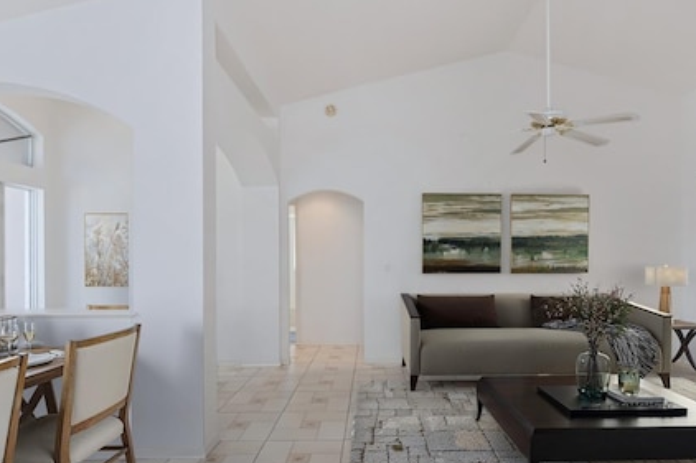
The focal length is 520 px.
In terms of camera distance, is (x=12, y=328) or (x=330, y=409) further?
(x=330, y=409)

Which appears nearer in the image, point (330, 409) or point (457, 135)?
point (330, 409)

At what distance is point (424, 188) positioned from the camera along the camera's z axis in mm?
6259

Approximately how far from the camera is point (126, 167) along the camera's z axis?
259 inches

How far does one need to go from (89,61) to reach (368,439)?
303 centimetres

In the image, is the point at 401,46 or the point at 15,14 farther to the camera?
the point at 401,46

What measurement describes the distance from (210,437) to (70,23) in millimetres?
2749

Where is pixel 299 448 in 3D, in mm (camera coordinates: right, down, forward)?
(-313, 1429, 3367)

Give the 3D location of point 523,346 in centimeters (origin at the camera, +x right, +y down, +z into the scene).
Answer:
(167, 110, 482)

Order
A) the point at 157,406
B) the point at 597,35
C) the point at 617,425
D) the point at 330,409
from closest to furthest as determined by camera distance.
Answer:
1. the point at 617,425
2. the point at 157,406
3. the point at 330,409
4. the point at 597,35

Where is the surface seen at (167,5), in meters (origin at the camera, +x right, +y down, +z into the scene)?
(-1.12, -1.40, 3.46)

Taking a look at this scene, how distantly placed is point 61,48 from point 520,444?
3606mm

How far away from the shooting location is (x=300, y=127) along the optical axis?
6346mm

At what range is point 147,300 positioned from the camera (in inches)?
132

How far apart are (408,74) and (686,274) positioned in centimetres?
386

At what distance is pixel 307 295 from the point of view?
24.4 feet

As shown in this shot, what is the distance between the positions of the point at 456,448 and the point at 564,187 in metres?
3.99

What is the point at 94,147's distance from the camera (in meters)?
6.52

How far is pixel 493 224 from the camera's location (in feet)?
20.1

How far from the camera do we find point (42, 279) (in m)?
6.13

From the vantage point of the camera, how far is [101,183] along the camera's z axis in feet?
21.3

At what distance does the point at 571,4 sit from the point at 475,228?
8.09 ft

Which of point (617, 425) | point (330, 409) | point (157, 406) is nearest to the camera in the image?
point (617, 425)
